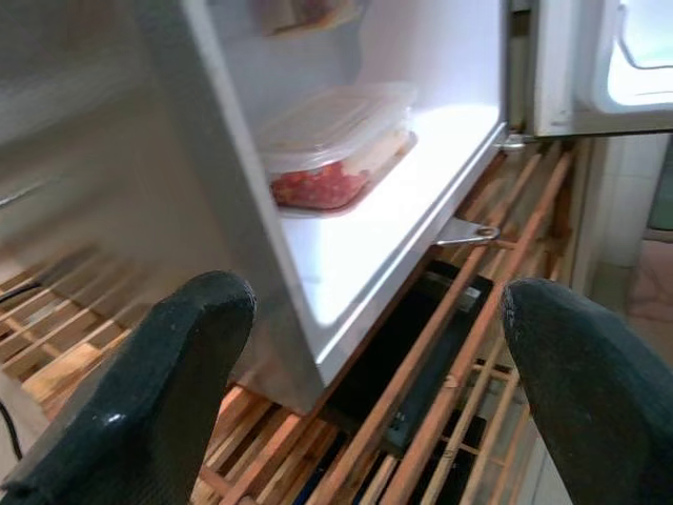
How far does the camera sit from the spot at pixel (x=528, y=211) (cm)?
The depth of the spot at pixel (x=528, y=211) is 41.8 cm.
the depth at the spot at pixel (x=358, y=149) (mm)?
Relative to the camera, the spot at pixel (x=358, y=149) sits at a depth of 370 mm.
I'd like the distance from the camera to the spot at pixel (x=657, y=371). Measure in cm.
The spot at pixel (x=657, y=371) lies at roughly 6.2 cm from the camera.
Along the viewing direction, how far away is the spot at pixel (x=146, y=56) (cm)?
In this image, the depth of the spot at pixel (x=146, y=56) is roughly 14.1 cm.
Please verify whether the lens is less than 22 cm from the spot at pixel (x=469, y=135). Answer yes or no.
no
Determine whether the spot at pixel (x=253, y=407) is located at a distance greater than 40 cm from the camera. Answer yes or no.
no
